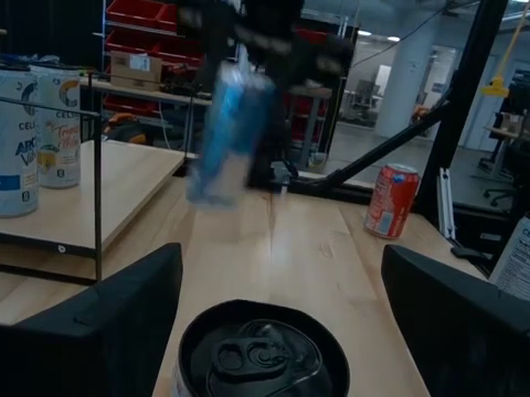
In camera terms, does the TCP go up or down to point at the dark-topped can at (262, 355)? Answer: Looks like down.
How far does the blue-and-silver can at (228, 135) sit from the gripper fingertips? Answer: Estimated at 22.9 centimeters.
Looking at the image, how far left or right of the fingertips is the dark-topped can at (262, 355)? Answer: 0.9 centimeters left or so.
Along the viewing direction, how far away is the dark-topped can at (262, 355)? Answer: It's about 11.3 centimeters away.
